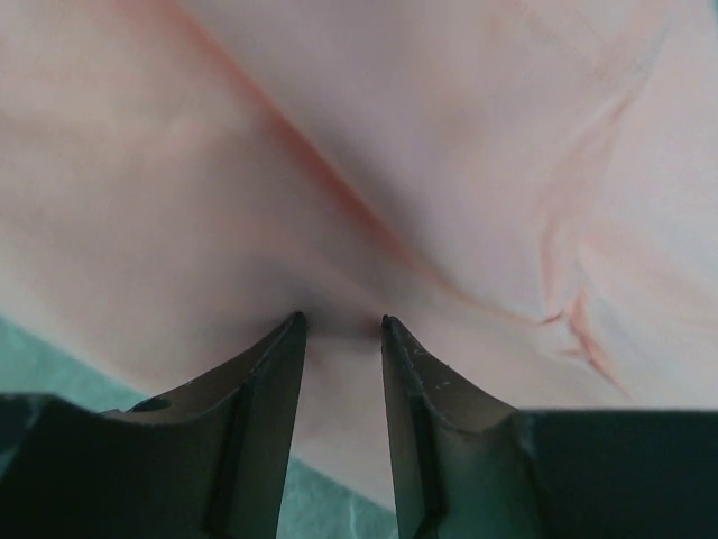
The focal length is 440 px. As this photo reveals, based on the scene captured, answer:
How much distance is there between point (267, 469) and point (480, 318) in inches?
4.15

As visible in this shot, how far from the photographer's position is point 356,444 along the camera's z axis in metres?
0.182

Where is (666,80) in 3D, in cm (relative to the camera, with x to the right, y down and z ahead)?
(11.3, -7.0, 15.8)

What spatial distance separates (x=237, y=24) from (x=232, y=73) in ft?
0.041

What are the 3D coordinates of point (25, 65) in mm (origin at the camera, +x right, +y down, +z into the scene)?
(-82, -51, 107)

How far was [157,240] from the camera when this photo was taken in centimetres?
13.1

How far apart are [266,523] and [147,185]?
94mm

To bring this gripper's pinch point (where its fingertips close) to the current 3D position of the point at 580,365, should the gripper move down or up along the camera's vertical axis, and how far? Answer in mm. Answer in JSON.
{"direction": "down", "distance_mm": 25}

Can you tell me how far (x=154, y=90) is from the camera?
116mm

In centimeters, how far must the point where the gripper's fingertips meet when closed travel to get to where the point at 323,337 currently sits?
1.3

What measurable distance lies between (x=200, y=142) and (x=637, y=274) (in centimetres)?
18.3

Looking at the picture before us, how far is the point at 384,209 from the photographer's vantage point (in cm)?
14.7

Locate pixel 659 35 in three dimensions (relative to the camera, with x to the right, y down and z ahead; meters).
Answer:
(0.105, -0.082, 0.151)

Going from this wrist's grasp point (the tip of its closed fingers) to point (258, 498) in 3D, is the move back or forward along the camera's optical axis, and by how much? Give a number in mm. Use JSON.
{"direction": "back", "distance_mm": 58}

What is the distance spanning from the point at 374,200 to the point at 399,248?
20 mm

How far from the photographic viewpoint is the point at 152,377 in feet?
0.480

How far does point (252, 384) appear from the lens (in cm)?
8.7

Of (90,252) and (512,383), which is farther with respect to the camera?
(512,383)

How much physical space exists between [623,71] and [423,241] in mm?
92

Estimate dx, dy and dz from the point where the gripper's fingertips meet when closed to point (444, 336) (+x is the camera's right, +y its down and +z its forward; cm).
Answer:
(4.0, 0.7, 2.4)

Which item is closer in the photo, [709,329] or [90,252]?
[90,252]

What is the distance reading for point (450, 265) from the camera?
161mm

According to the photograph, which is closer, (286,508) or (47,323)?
(47,323)

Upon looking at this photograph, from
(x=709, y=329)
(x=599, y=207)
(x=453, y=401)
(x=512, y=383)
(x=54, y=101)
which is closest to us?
(x=453, y=401)

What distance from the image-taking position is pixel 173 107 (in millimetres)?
119

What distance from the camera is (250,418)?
8.3 cm

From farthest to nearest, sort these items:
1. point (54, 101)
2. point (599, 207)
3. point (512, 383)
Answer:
1. point (512, 383)
2. point (599, 207)
3. point (54, 101)
